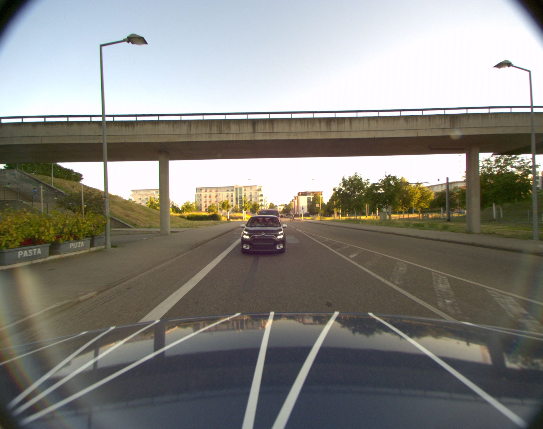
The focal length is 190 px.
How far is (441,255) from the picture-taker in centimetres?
746

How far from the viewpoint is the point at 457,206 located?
1236 inches

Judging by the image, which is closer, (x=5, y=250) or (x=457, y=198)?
(x=5, y=250)

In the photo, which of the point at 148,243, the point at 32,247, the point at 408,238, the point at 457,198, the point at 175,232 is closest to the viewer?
the point at 32,247

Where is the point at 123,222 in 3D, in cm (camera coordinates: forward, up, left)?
(1762, -58, 1380)

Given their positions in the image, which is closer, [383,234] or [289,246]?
[289,246]

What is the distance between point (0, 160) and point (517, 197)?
4781 cm

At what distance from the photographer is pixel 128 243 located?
10.3 metres

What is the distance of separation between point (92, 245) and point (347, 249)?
10.6 meters

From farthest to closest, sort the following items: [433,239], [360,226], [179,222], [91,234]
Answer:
[179,222]
[360,226]
[433,239]
[91,234]

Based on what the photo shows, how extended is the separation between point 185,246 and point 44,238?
169 inches

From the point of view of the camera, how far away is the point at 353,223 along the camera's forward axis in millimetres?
26429

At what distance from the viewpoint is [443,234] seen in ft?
43.4

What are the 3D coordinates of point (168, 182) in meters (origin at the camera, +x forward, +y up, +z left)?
(12.76, 2.25, 6.97)

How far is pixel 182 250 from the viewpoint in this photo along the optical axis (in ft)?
27.6

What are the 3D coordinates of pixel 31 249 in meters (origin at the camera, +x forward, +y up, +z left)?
(5.78, -0.99, 7.30)

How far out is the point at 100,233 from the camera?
25.1 ft

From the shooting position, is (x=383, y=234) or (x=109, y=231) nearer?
(x=109, y=231)

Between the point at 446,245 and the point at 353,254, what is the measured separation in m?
6.13

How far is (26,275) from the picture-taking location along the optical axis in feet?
16.4

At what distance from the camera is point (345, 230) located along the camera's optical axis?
59.4ft

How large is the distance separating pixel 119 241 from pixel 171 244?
425cm

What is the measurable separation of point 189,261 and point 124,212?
20.1m
